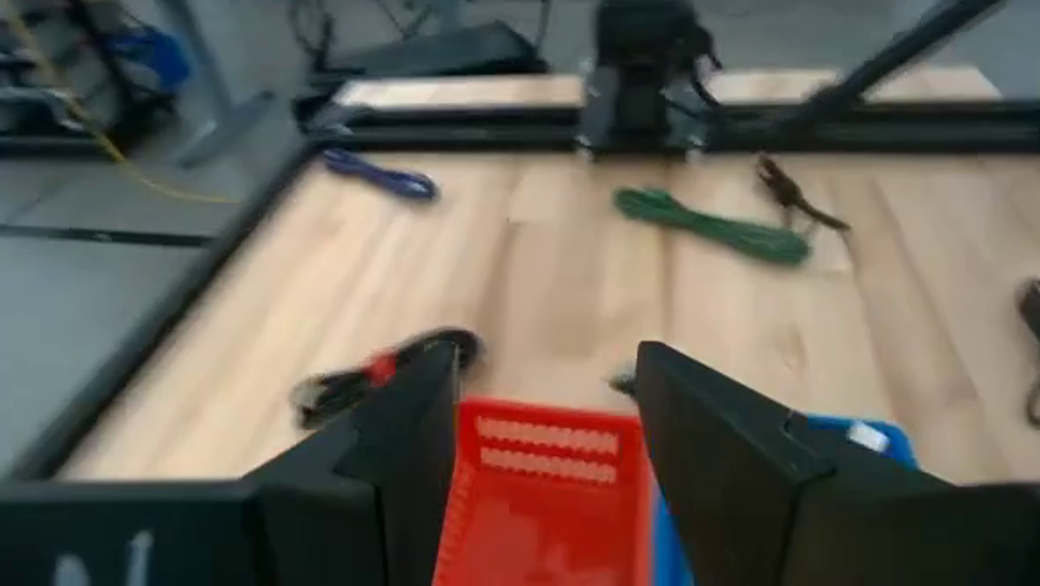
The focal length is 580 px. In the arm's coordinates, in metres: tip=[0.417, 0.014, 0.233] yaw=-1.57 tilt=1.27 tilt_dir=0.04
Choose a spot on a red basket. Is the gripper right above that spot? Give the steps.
Red basket: pixel (540, 480)
Where the gripper would land: below the image
Error right in the image ≈ -0.012 m
Error up in the image ≈ 0.119 m
Image right, in the arm's axes = (cos(yaw), sin(yaw)) = (cos(-1.57), sin(-1.57)) = (0.001, -1.000)
Image up, in the arm's axes = (-sin(yaw), cos(yaw)) = (1.000, 0.001)
Move = error right · image right + error up · image up = -0.012 · (0.001, -1.000) + 0.119 · (1.000, 0.001) = (0.119, 0.012) m
Target = tip + move = (0.417, 0.014) + (0.119, 0.012) = (0.536, 0.026) m
Distance to move = √(0.119² + 0.012²) = 0.120 m
Lined up (within 0.02 m)? 0.120 ≥ 0.02, so no
